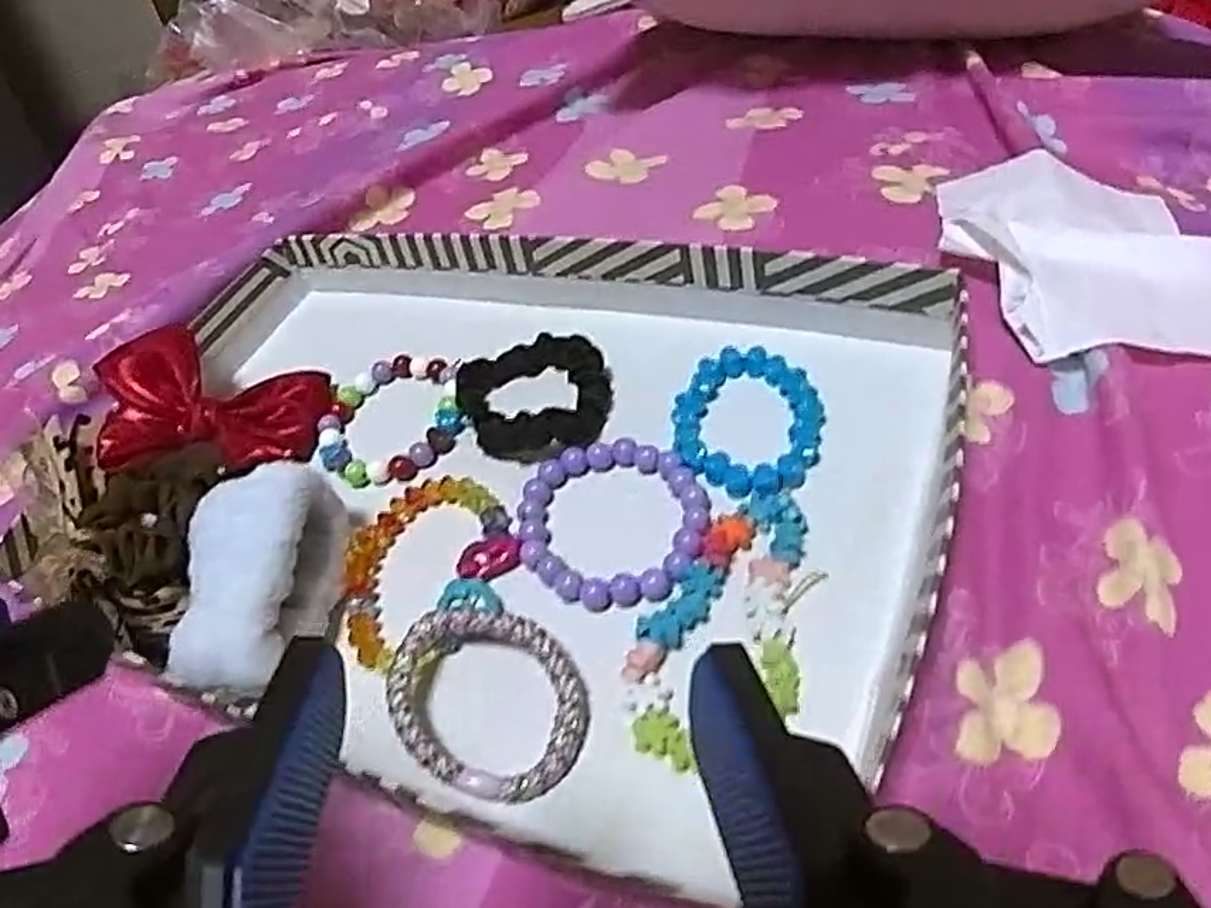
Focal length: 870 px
Q: Estimate how far from the lens the red bow at pixel (165, 410) is. Reply in plain English.
A: Somewhere near 349 mm.
Q: Estimate how far from the lens the black scrunchie at pixel (512, 436) is. Reply in plain English.
A: Somewhere near 317 mm.
Q: How wide should I open the fingers to get around the black scrunchie at pixel (512, 436)? Reply in plain English.
A: Looks like 56 mm.
